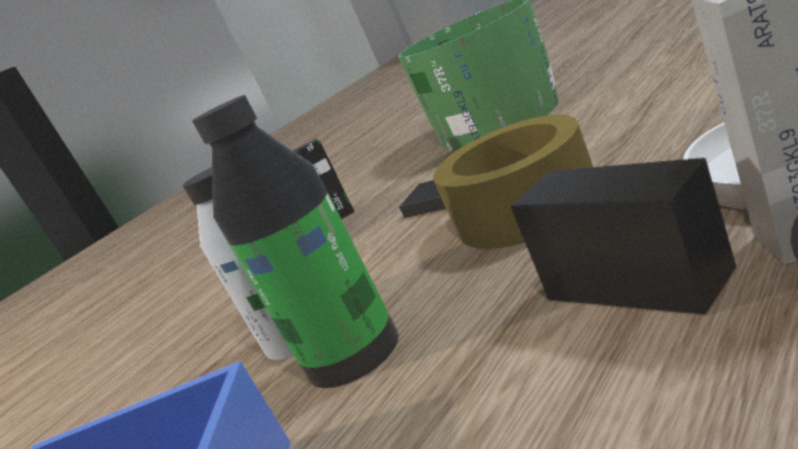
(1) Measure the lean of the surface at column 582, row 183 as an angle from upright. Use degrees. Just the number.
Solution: 90
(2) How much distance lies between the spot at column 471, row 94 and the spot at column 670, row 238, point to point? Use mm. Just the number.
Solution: 373
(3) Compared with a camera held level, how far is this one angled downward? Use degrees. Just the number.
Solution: 19
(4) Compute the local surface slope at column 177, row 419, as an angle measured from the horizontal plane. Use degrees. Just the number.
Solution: 90
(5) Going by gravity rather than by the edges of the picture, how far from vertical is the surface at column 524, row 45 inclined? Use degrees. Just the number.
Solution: 2
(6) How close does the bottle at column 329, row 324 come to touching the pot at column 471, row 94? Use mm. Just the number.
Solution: 287
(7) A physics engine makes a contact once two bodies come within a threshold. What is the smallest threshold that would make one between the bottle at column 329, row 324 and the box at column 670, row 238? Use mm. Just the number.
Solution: 89
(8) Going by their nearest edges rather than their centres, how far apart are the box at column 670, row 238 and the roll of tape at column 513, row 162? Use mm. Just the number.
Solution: 52
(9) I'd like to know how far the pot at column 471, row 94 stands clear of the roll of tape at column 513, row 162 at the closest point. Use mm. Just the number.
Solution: 132
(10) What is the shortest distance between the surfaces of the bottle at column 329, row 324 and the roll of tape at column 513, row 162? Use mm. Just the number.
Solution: 85
